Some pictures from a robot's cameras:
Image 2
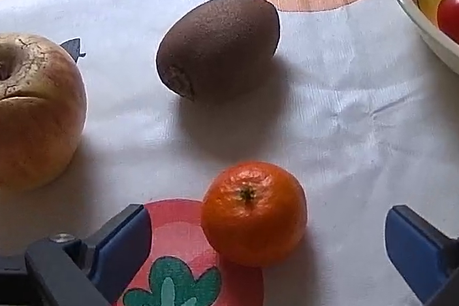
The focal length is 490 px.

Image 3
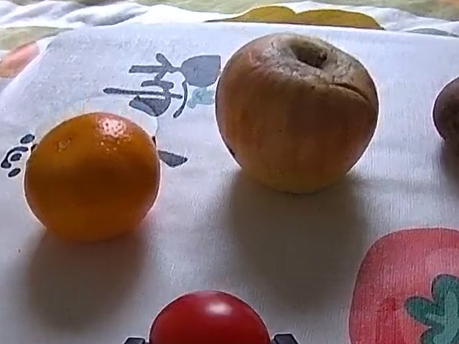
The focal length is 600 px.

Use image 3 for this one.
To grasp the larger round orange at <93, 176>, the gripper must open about 2.3 in.
